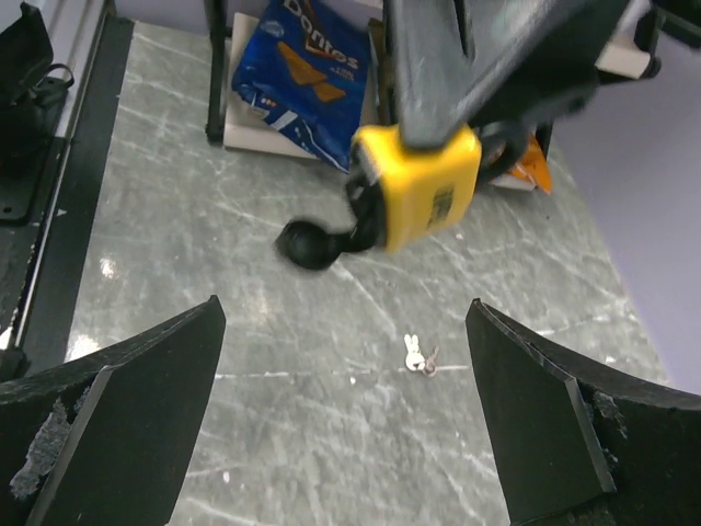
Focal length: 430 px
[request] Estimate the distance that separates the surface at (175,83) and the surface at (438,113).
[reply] 53.8cm
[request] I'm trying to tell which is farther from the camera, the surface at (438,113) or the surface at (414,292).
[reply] The surface at (414,292)
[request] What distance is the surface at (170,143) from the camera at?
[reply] 50.9cm
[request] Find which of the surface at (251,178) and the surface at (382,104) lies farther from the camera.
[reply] The surface at (382,104)
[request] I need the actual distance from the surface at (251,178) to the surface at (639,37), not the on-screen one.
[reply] 48.9cm
